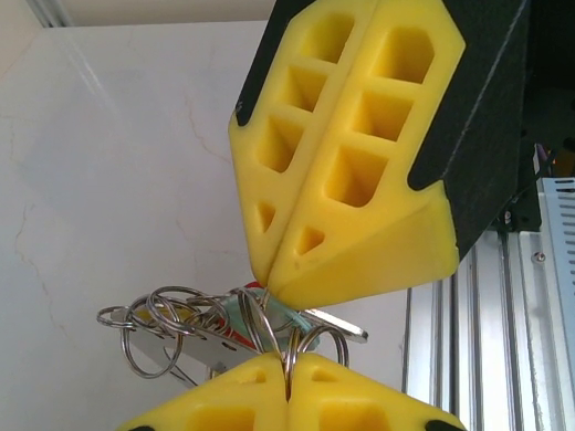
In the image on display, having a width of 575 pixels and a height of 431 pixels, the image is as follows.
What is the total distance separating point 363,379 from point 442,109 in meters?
0.05

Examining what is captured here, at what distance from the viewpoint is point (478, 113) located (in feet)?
0.23

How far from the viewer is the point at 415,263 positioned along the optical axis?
88 millimetres

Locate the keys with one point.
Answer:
[219, 322]

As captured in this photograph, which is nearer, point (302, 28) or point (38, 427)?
point (302, 28)

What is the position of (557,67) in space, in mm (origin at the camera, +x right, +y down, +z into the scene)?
(63, -34, 101)

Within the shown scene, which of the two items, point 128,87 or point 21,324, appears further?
point 128,87

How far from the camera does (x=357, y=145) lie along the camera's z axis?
0.264 feet

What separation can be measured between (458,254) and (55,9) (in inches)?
37.70

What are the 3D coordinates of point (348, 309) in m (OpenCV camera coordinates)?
(0.059, 0.092, 0.422)

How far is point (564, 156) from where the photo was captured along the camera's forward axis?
1.592 feet

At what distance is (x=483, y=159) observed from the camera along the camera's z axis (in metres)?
0.08

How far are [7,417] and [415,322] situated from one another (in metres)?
0.40

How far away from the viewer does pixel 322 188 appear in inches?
3.26

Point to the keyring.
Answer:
[252, 317]

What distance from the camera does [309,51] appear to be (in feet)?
0.31

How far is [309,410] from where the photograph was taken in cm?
6.8
